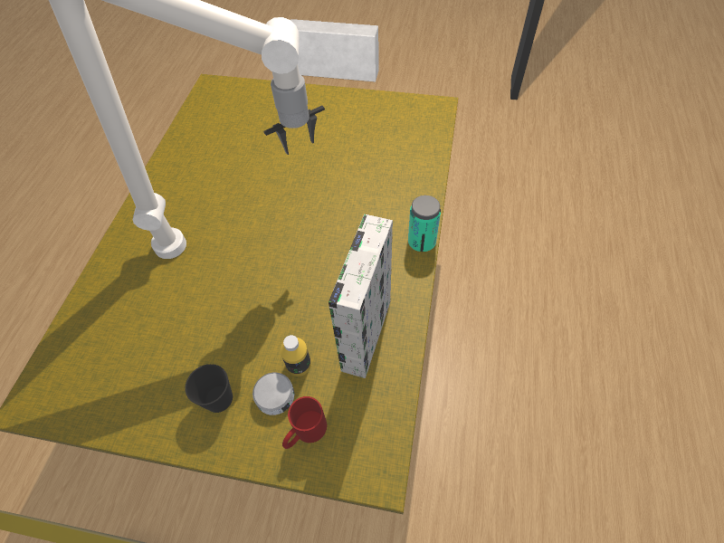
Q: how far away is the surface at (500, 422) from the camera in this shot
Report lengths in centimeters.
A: 182.1 cm
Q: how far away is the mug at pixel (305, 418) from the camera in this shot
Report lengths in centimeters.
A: 103.5 cm
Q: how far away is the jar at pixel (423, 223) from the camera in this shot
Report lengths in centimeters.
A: 116.2 cm
